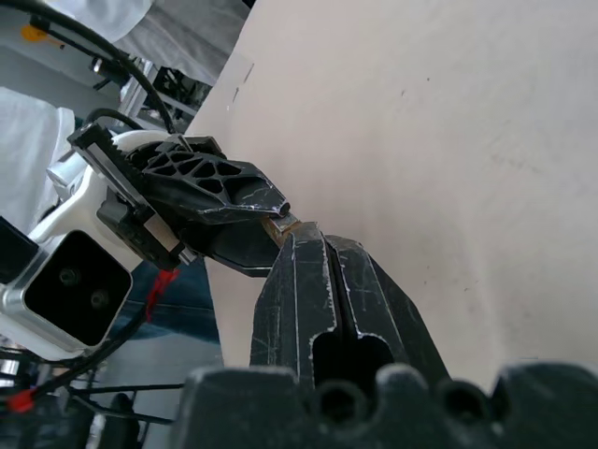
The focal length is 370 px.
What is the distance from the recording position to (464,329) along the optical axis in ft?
0.48

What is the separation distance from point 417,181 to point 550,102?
0.07m

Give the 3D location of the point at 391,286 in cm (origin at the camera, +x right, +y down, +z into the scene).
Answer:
(1.9, 1.2, 7.2)

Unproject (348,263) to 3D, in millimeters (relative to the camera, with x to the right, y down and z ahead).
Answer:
(11, 8, 75)

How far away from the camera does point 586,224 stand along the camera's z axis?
128 millimetres

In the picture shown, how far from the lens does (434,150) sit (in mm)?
194

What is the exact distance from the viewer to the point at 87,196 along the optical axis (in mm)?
172

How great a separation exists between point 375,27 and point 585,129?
0.626 feet

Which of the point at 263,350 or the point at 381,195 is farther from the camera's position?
the point at 381,195

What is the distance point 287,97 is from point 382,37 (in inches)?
4.49

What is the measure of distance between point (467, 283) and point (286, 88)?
0.28m

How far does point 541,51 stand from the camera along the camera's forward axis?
16.5cm

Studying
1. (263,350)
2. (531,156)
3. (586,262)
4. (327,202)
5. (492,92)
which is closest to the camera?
(263,350)

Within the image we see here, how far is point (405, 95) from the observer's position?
0.23 metres

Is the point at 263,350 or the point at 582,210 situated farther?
the point at 582,210

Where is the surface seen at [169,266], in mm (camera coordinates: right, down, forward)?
(-63, 21, 186)

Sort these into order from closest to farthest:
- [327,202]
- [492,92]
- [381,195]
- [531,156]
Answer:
[531,156]
[492,92]
[381,195]
[327,202]

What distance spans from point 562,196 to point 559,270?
0.03m

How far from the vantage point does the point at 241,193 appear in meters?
0.14

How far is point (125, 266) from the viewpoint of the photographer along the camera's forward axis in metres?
0.18

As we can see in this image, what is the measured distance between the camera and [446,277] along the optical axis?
0.530 feet

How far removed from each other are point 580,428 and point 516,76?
0.567 feet

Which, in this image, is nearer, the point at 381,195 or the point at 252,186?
the point at 252,186
